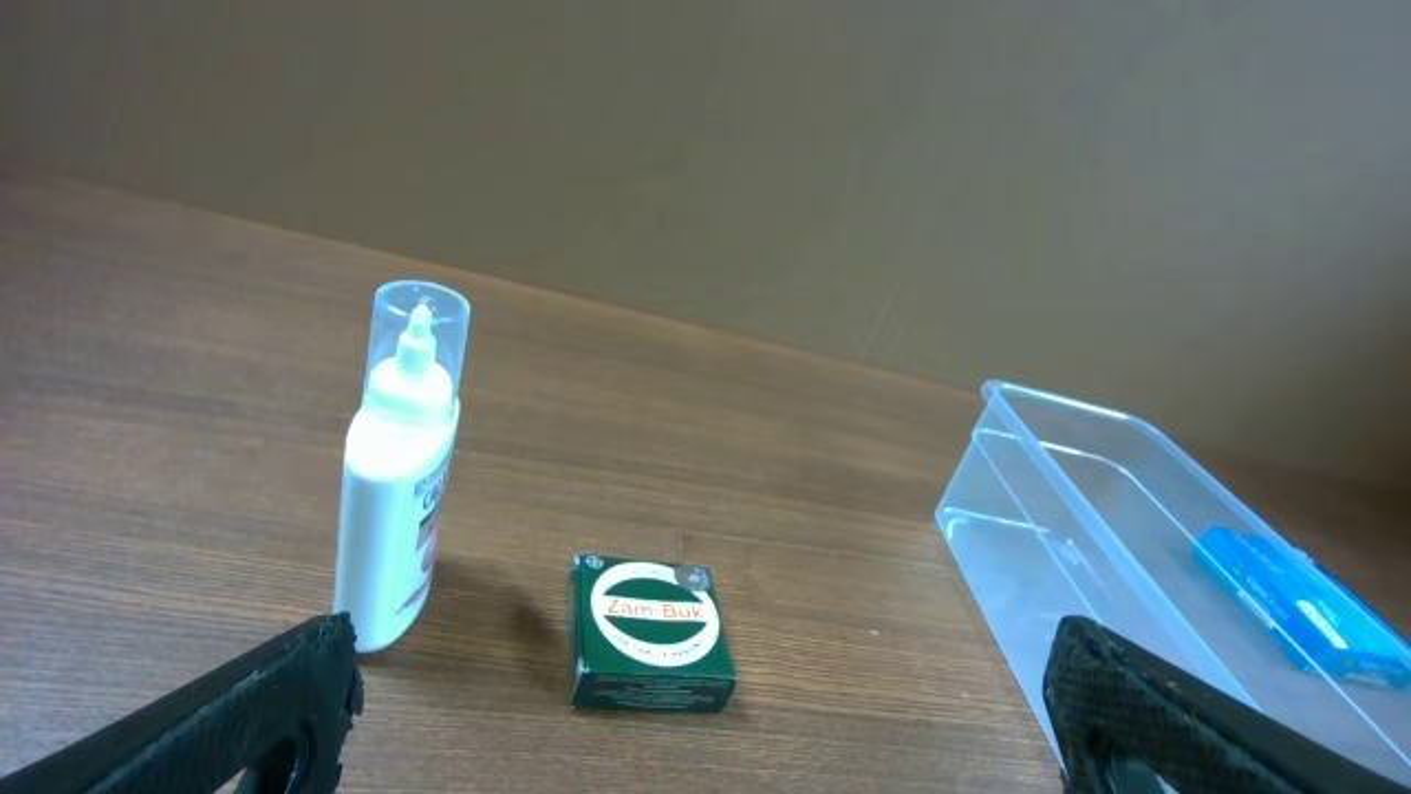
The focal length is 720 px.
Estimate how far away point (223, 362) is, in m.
0.399
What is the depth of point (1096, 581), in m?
0.333
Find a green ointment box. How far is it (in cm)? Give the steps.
Position in the image: (653, 664)
Opposite edges: (572, 632), (724, 632)
Apparent size = 724 - 572 = 152 px
Actual size ~ 6.3 cm
Distance from the camera = focal length * actual size / apparent size = 720 * 6.3 / 152 = 29.8 cm
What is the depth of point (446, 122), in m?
0.539
